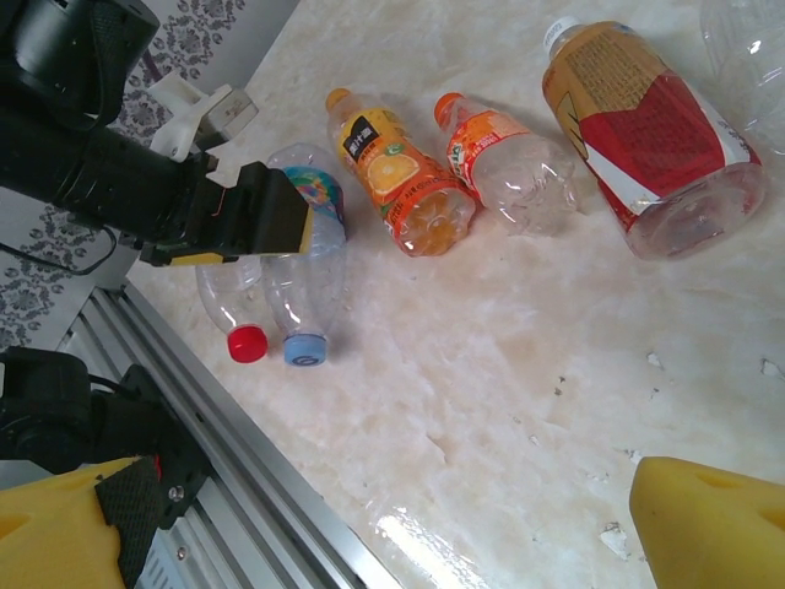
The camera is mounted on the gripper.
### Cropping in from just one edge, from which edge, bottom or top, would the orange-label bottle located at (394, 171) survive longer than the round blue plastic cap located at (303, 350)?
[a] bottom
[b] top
a

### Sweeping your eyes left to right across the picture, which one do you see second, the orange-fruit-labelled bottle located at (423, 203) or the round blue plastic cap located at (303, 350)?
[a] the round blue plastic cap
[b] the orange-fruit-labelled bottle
b

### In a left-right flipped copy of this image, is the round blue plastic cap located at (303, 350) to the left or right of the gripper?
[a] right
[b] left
a

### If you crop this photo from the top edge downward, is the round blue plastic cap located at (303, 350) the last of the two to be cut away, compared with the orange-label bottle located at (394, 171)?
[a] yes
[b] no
a

